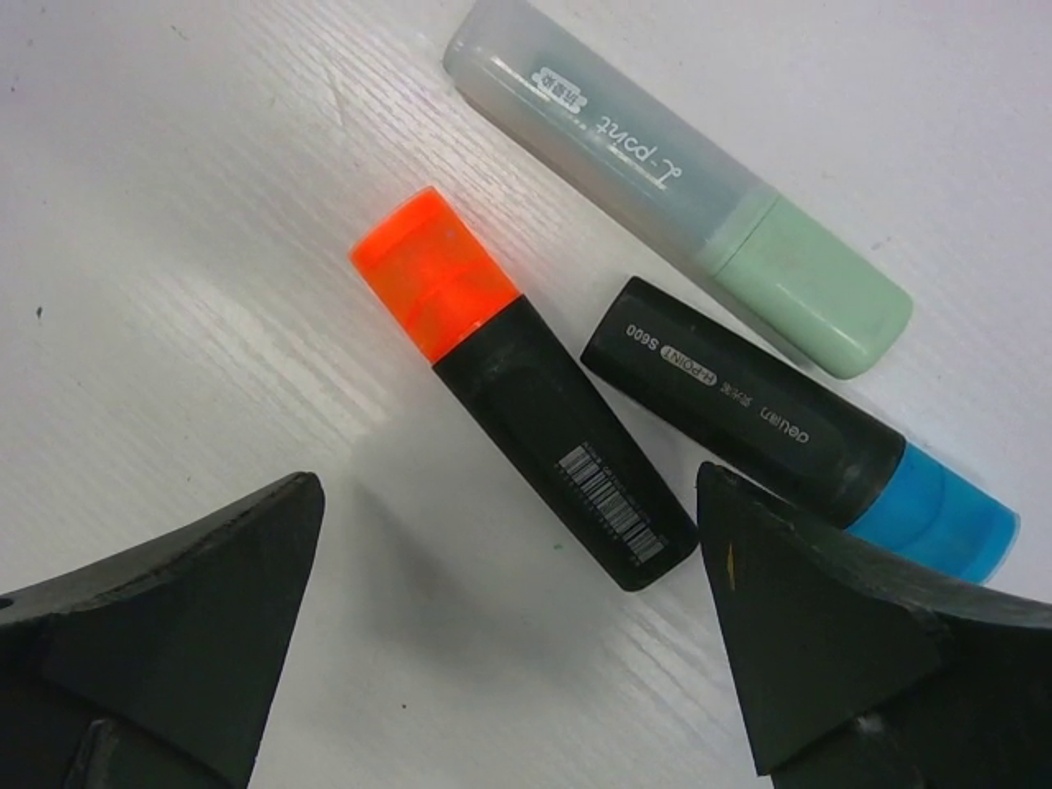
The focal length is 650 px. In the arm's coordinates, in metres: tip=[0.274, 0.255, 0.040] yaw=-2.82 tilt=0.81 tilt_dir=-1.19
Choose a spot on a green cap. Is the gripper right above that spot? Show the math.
Green cap: at (791, 272)
Where the gripper would land: (511, 471)
Error right in the image ≈ 0.062 m
Error up in the image ≈ 0.046 m
Image right, in the arm's axes = (cos(yaw), sin(yaw)) = (cos(-2.82), sin(-2.82)) = (-0.949, -0.316)
Image up, in the arm's axes = (-sin(yaw), cos(yaw)) = (0.316, -0.949)
Move = error right × image right + error up × image up = 0.062 × (-0.949, -0.316) + 0.046 × (0.316, -0.949) = (-0.044, -0.063) m
New position = tip + move = (0.274, 0.255) + (-0.044, -0.063) = (0.230, 0.192) m
Distance to move = √((-0.044)² + (-0.063)²) = 0.077 m
Lined up (within 0.02 m)? 0.077 ≥ 0.02, so no
